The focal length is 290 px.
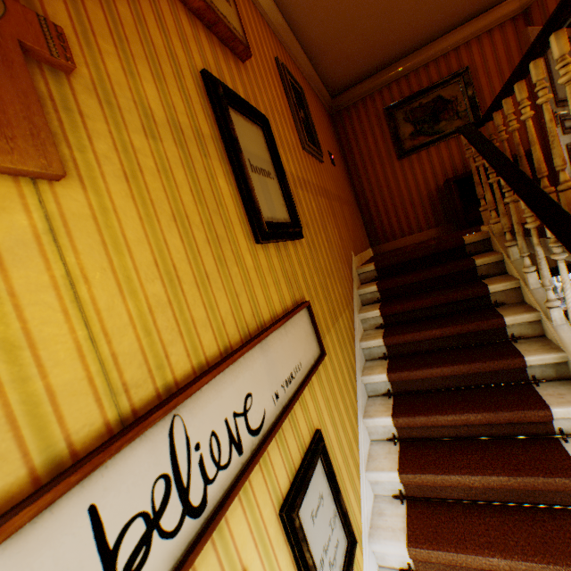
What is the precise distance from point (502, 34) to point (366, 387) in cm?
598

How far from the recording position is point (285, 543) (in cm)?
121

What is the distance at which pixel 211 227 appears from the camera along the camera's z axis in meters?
1.33

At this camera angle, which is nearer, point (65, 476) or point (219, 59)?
point (65, 476)

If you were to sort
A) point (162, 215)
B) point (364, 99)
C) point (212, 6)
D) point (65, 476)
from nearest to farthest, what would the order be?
1. point (65, 476)
2. point (162, 215)
3. point (212, 6)
4. point (364, 99)

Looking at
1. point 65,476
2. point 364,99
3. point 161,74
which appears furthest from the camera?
point 364,99

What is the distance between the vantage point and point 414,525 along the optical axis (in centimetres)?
196

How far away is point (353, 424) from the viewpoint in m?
2.34

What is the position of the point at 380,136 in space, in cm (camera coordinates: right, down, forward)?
(184, -289, 552)

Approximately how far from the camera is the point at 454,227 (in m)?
5.30

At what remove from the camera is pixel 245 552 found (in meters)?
1.02

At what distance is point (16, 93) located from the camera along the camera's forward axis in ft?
2.30

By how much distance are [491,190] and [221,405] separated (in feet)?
17.6

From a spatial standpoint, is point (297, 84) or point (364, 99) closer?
point (297, 84)

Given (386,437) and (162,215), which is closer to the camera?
(162,215)

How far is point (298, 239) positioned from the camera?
7.42 ft

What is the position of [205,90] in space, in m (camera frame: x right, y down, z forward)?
(-0.45, -1.10, 1.60)

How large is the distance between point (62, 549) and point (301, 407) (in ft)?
3.96

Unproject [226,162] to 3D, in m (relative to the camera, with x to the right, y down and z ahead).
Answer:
(-0.33, -0.69, 1.60)

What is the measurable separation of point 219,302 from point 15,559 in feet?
2.84

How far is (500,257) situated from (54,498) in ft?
12.4

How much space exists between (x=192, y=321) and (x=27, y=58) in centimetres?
89

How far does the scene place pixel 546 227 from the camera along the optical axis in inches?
73.2
